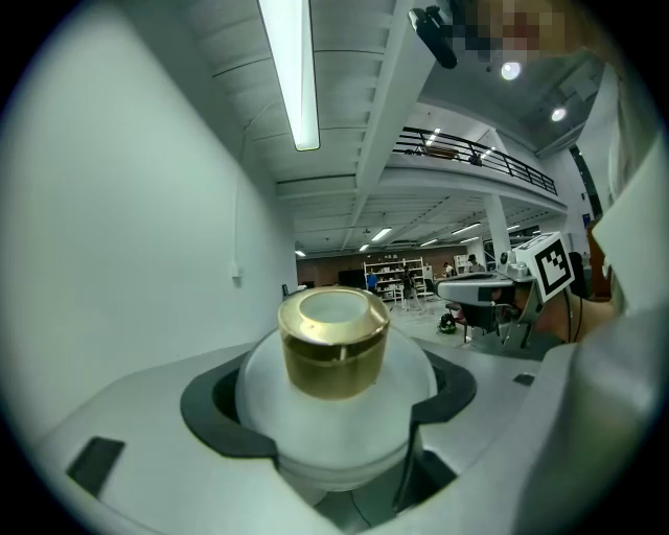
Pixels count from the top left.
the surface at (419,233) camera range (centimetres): 478.8
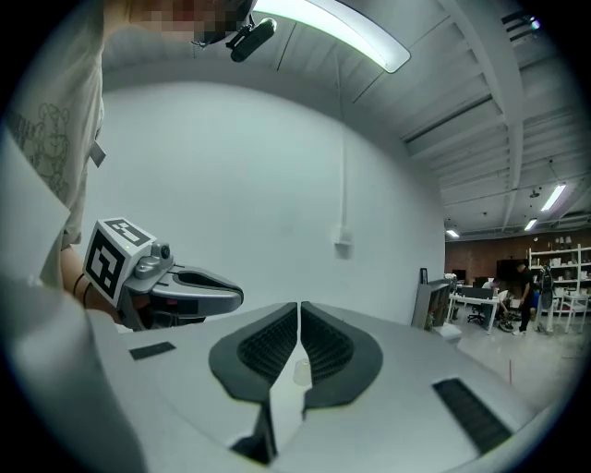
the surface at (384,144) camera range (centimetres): 98.3
